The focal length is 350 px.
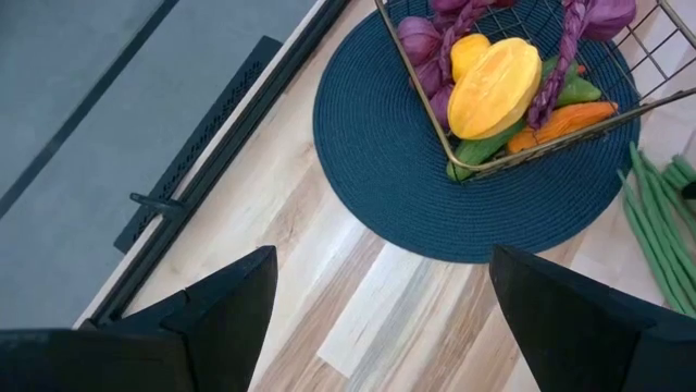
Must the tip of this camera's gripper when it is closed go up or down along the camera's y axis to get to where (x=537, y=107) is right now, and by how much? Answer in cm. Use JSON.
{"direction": "up", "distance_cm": 10.4}

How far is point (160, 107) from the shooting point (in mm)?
1620

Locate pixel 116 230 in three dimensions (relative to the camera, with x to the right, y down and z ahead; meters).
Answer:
(-1.003, 0.132, 1.495)

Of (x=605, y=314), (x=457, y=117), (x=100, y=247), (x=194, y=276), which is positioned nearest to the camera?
(x=605, y=314)

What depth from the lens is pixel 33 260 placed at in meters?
1.532

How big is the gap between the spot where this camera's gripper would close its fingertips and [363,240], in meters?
0.301

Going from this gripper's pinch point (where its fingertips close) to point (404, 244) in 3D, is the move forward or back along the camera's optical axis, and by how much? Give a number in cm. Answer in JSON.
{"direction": "forward", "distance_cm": 28.9}

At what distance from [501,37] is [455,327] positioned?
14.15 inches

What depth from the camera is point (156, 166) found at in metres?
1.540

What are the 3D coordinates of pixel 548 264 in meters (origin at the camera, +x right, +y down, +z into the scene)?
(0.050, 0.016, 0.089)

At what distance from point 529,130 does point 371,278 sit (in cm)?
23.6

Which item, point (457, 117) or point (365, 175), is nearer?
point (457, 117)

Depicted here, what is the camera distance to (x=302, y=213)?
1.407 ft

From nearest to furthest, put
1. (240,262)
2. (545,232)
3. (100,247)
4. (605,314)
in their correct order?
(605,314) → (240,262) → (545,232) → (100,247)

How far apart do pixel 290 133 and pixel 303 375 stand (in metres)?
0.289

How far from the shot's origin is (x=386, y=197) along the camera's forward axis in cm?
41.5

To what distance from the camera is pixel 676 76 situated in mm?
403

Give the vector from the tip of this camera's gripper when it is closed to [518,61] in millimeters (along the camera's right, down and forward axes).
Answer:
(142, -144, 209)

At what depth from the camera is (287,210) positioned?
0.433 m

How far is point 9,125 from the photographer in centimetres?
174.5

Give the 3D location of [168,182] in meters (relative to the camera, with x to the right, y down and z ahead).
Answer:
(-0.414, -0.038, 0.792)

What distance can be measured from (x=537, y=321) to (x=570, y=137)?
0.294 meters

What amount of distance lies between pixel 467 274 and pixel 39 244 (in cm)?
191.1

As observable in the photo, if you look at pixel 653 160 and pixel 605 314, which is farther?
pixel 653 160

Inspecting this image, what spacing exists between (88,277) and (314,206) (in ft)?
4.967

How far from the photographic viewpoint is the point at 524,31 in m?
0.443

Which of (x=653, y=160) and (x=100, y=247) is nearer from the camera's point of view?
(x=653, y=160)
